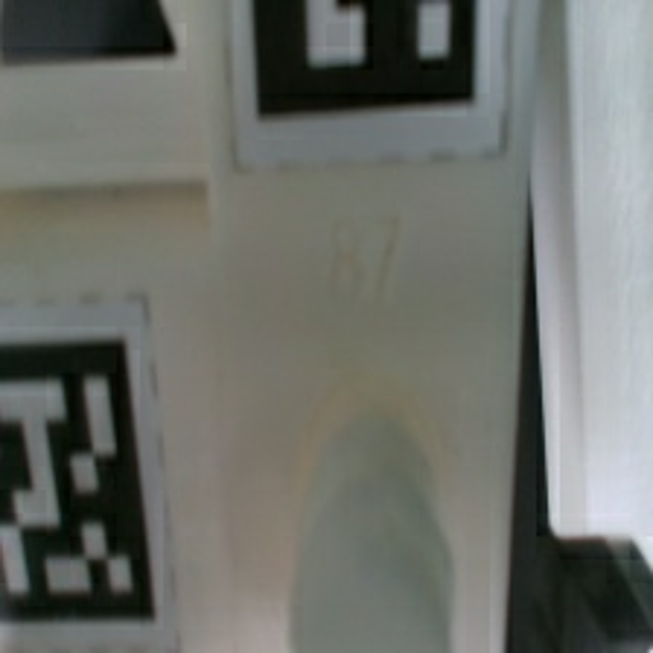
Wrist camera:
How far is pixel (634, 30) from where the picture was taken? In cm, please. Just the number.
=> 10.7
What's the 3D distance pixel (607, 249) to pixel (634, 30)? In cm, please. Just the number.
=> 3.0
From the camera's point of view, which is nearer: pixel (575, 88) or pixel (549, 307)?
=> pixel (575, 88)
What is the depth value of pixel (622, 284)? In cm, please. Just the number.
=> 11.9
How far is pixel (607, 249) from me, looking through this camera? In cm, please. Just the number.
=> 11.7
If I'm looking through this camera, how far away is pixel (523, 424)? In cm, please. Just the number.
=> 15.5
